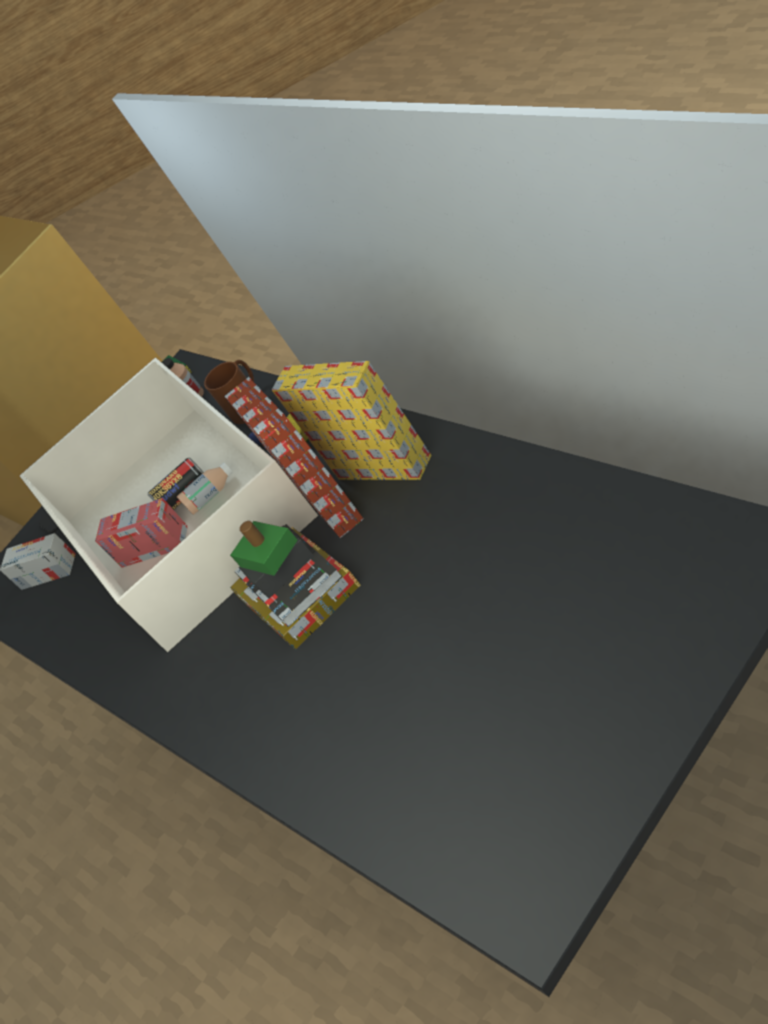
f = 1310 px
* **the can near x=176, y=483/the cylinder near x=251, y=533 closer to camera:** The cylinder.
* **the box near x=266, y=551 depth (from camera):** 2.4 m.
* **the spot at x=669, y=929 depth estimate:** 2.6 m.
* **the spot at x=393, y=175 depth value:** 2.5 m.
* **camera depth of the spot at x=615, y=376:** 2.6 m.
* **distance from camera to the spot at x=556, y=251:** 2.4 m.
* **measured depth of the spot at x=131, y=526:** 2.7 m.
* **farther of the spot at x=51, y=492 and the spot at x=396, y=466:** The spot at x=51, y=492.
